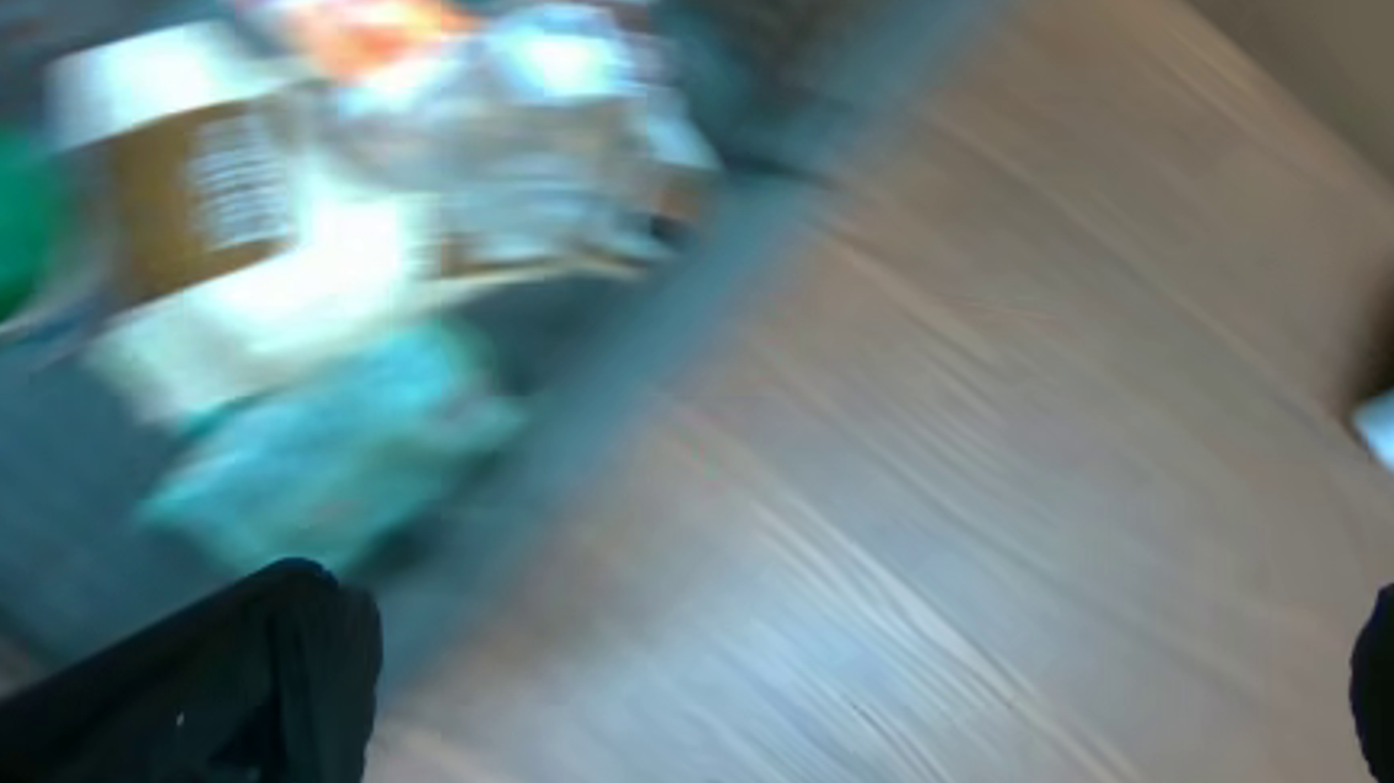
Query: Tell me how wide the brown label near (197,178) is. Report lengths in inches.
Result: Roughly 2.6 inches.
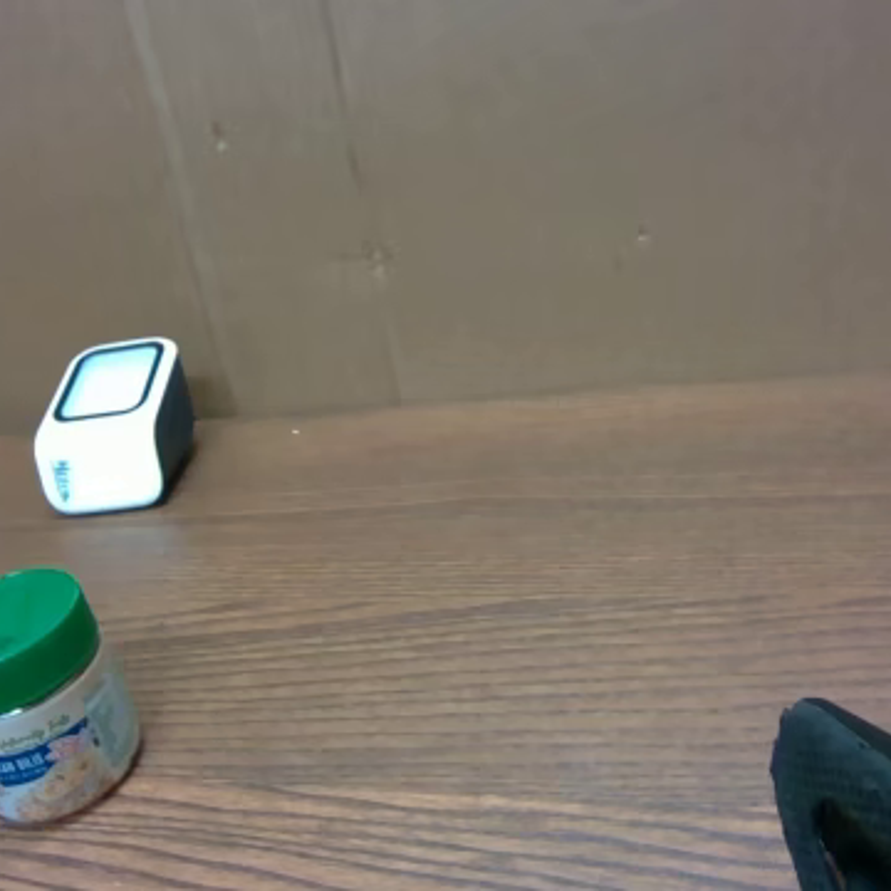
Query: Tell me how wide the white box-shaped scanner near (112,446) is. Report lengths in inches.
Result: Roughly 4.3 inches.
